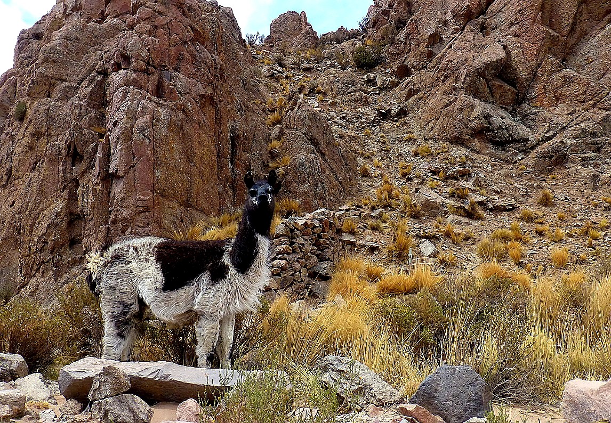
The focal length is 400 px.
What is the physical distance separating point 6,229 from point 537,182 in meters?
17.9

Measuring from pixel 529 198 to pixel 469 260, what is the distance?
5418mm

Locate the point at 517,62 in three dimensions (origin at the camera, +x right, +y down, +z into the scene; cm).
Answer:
(1013, -710, 1892)

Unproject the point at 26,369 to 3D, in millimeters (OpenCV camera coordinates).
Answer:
(-2895, 1648, 4125)

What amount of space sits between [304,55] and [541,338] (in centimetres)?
2582

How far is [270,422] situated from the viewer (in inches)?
103

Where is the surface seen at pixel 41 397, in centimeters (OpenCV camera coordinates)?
(-225, 159, 338)

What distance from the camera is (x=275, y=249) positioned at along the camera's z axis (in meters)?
10.0

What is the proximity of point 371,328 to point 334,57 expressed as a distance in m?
24.4

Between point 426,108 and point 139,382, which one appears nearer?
point 139,382

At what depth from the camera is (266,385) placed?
277 cm

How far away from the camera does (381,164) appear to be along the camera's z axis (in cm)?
1725

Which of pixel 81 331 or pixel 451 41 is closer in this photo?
pixel 81 331

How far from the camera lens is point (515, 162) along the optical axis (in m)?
16.7

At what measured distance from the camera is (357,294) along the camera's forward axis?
28.7 feet

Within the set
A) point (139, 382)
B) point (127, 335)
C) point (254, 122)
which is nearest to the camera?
point (139, 382)

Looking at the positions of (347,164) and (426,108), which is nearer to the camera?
(347,164)

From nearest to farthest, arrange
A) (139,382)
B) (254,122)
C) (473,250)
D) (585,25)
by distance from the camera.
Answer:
(139,382), (473,250), (254,122), (585,25)

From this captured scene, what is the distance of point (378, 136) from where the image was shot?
19.3 meters

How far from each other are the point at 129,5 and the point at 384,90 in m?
14.2

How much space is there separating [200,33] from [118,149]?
6.84 m

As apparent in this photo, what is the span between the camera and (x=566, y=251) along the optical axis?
36.8 ft

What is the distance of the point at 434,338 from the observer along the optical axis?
5840mm
